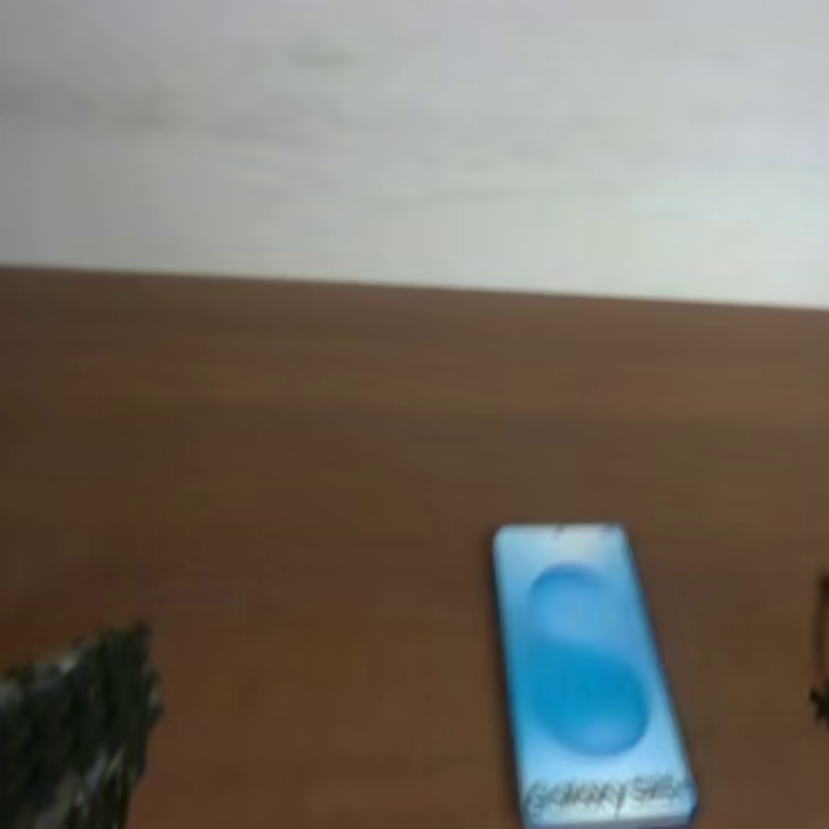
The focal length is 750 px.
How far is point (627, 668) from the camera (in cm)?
36.0
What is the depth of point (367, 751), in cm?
32.1
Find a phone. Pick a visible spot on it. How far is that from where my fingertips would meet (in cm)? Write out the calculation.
Where the fingertips would meet: at (502, 681), depth ≈ 9.5 cm
Phone: at (595, 733), depth ≈ 33.5 cm
Forward = object depth − fingertip depth = 33.5 − 9.5 = 24.0 cm
Right of the fingertips ≈ 3.9 cm
Down from the fingertips ≈ 10.9 cm
Straight-line distance = √(forward² + right² + down²) = √(24.0² + 3.9² + 10.9²) = 26.6 cm
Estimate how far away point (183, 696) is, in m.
0.33
